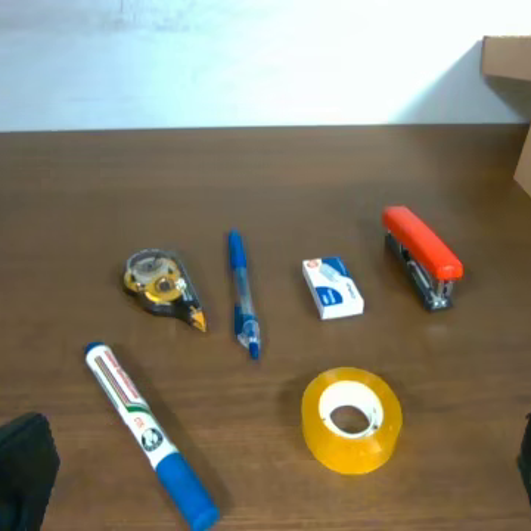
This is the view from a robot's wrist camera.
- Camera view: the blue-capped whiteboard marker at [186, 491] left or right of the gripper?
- left
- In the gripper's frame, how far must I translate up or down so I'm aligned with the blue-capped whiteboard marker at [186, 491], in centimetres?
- down by 12.6 centimetres
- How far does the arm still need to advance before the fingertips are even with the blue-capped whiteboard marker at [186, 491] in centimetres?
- 8.7 centimetres
